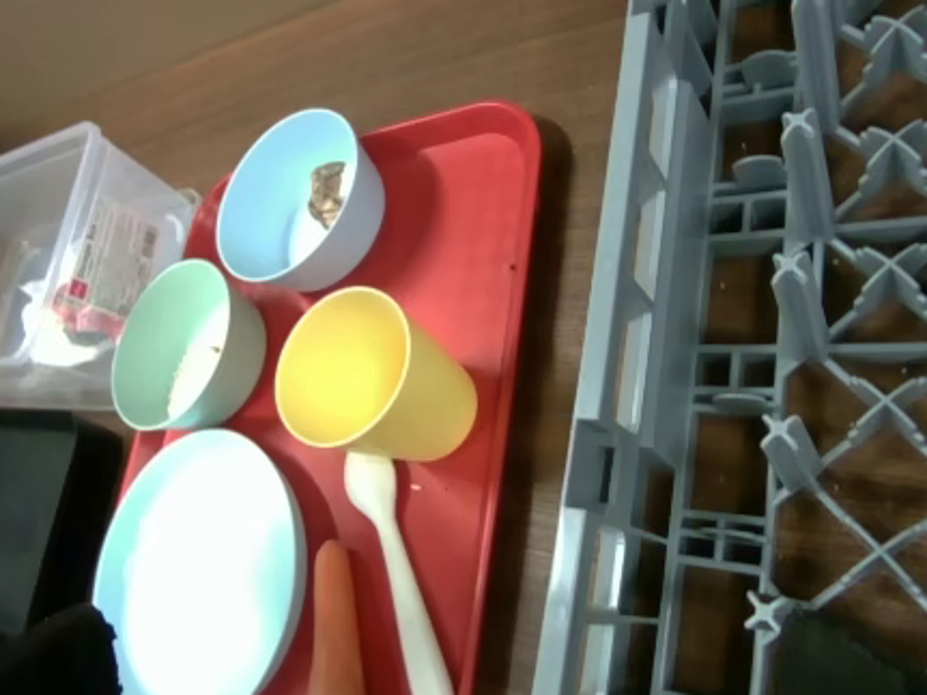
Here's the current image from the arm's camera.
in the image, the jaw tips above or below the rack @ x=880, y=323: Below
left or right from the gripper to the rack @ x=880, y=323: Right
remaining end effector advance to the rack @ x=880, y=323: 0.186 metres
